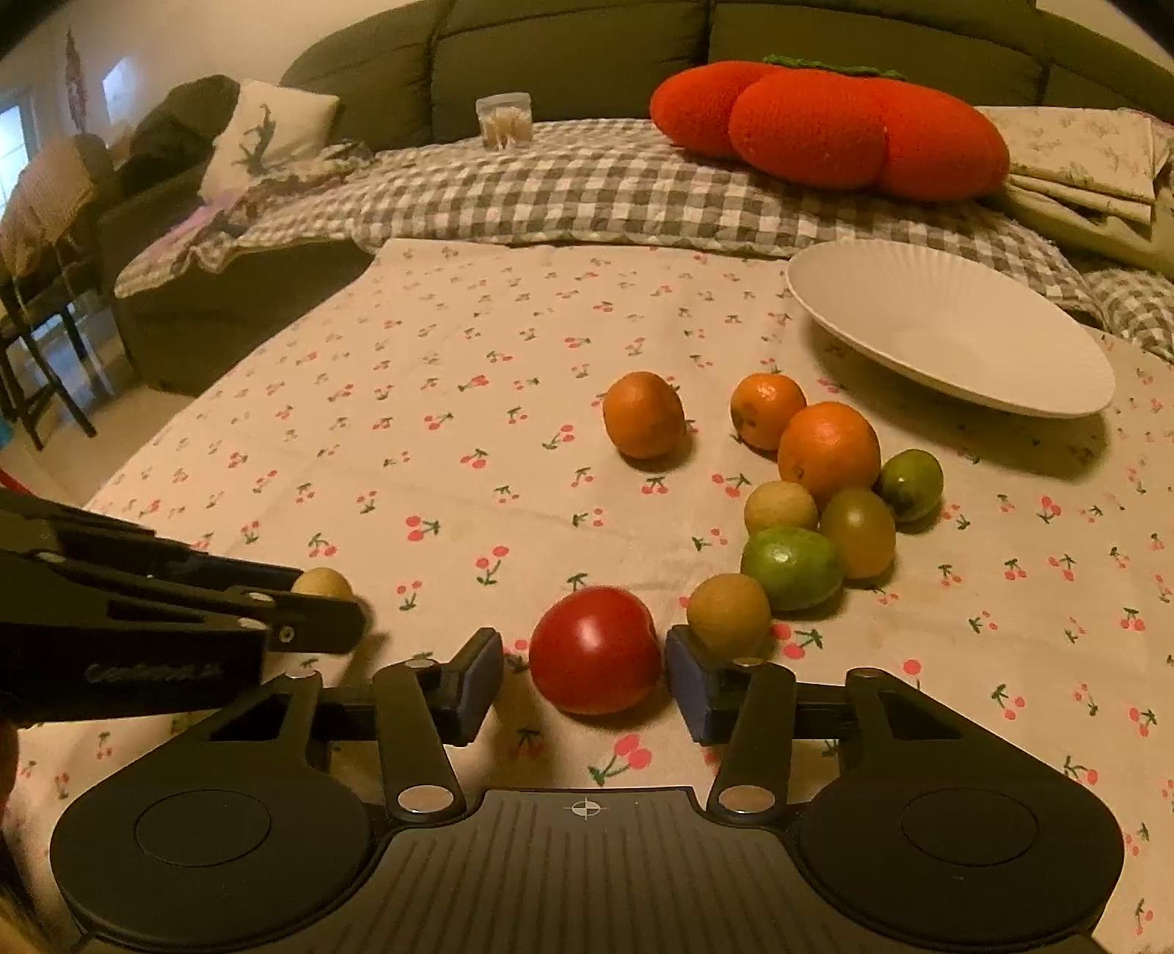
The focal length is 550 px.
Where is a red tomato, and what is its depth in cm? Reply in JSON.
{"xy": [594, 649], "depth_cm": 14.1}
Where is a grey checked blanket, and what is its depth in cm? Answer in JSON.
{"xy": [587, 197], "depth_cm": 42.1}
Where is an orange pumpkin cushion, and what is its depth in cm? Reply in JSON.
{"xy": [829, 124], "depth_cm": 31.0}
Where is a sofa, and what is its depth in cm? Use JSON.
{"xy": [513, 66], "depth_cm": 78.9}
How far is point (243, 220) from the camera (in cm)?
66.4
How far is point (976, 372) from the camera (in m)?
0.261
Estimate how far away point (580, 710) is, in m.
0.145
